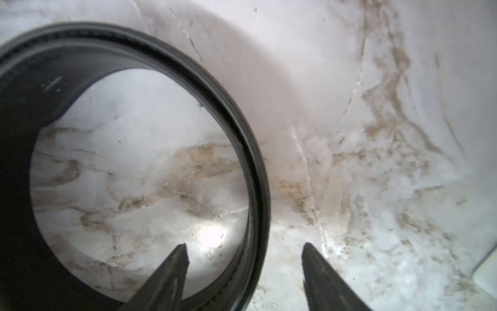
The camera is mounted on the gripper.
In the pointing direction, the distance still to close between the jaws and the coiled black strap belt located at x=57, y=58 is 1.3 inches.
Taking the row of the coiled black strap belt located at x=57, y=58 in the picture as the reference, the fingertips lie below it.
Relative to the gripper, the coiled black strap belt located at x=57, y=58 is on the left.
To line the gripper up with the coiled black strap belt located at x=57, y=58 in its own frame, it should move 3.7 inches left and 3.5 inches up.
